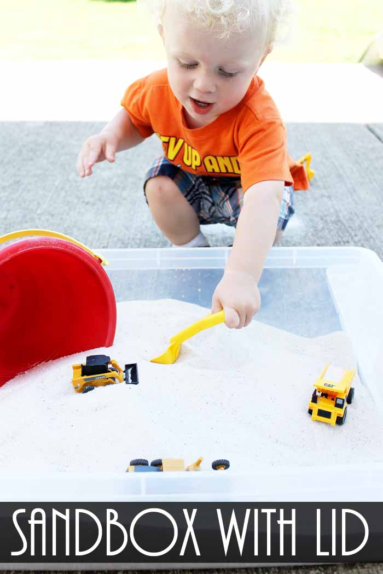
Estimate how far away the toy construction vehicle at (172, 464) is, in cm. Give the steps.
Opposite edges: (128, 465), (230, 464)
True span ≈ 10.3 cm
Span in the image = sqrt((230 - 128)^2 + (465 - 464)^2) = 102 px
Focal length ≈ 600 px
Depth = focal length * true span / span in the image = 600 * 10.3 / 102 = 60.6 cm
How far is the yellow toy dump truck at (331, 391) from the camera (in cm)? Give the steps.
Opposite edges: (339, 368), (325, 423)
True span ≈ 6.8 cm
Span in the image = sqrt((339 - 325)^2 + (423 - 368)^2) = 57 px
Depth = focal length * true span / span in the image = 600 * 6.8 / 57 = 71.6 cm
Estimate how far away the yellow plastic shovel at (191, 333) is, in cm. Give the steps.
Opposite edges: (156, 363), (222, 310)
True span ≈ 11.3 cm
Span in the image = sqrt((222 - 156)^2 + (363 - 310)^2) = 85 px
Depth = focal length * true span / span in the image = 600 * 11.3 / 85 = 79.8 cm
